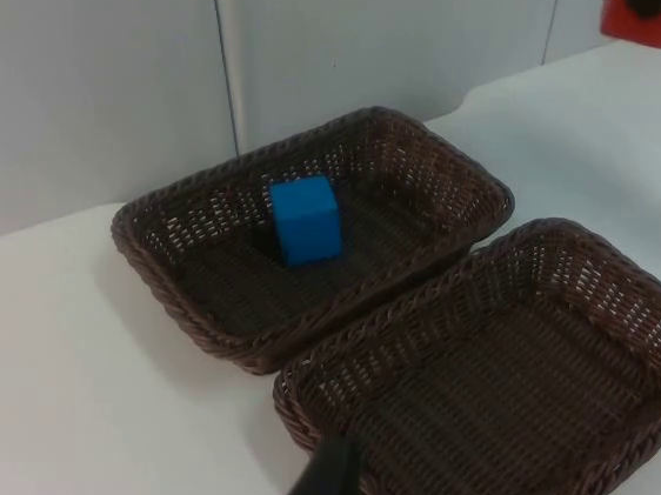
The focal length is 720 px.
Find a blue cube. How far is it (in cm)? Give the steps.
Pixel: (304, 203)
Endpoints: (299, 179), (315, 260)
Size in pixels = √((315 − 299)² + (260 − 179)²) = 83 px
Real size ≈ 6.8 cm
Distance from the camera = focal length × real size ÷ size in pixels = 720 × 6.8 ÷ 83 = 59.0 cm
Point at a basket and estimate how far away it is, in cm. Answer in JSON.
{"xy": [502, 394], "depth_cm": 53.4}
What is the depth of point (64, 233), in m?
0.650
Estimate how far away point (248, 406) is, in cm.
53.3
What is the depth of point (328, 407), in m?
0.503
